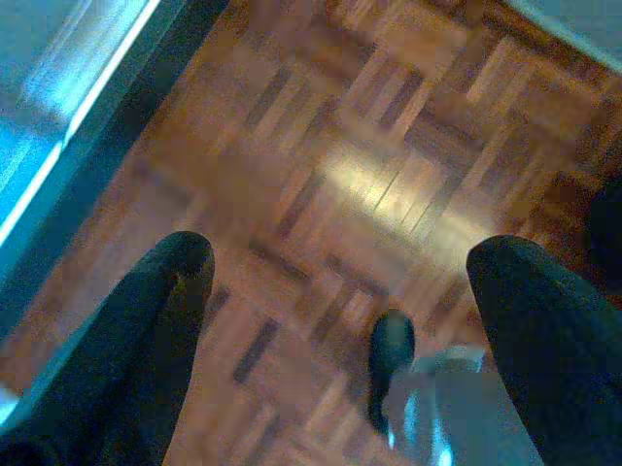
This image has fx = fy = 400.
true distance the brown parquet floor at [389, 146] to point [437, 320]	292 mm
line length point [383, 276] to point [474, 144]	263 mm
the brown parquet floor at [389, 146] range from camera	646 mm
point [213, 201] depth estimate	640 mm
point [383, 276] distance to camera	637 mm
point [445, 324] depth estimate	632 mm
